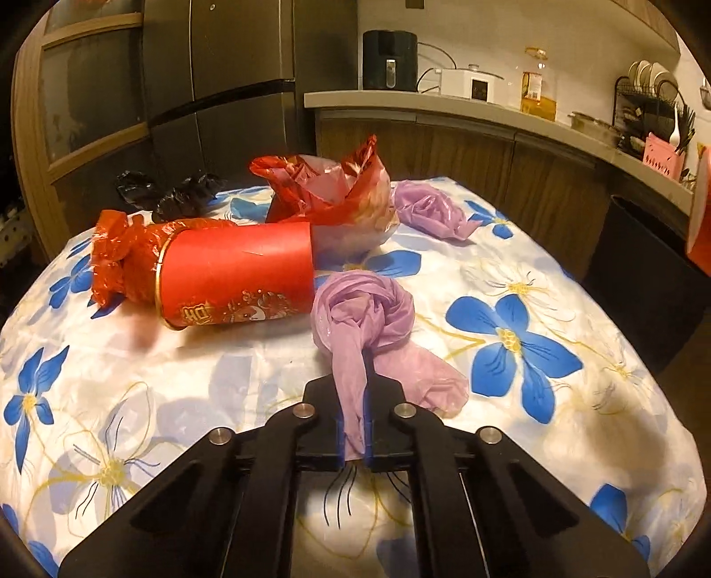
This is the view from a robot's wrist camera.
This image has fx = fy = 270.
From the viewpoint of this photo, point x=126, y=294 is 14.9 cm away.
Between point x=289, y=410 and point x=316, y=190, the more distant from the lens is point x=316, y=190.
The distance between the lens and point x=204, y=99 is 63.8 cm.
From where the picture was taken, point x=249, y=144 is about 71.7 cm away.
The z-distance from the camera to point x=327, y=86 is 79.3 cm.
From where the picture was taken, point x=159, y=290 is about 11.4 cm away.
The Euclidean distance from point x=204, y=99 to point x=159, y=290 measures 90.6 cm.
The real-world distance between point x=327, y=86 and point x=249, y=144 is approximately 37.4 cm.
